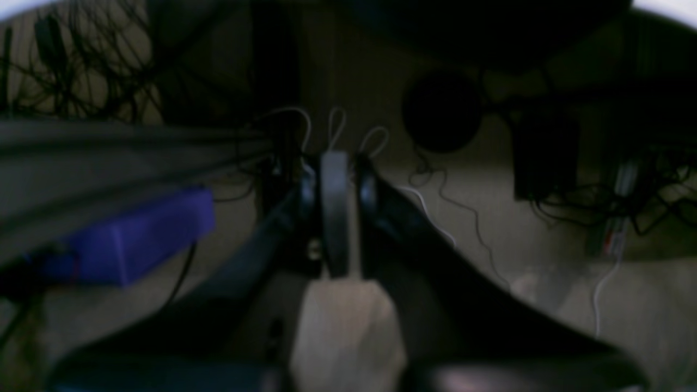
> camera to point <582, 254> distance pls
approx. 21.4 in
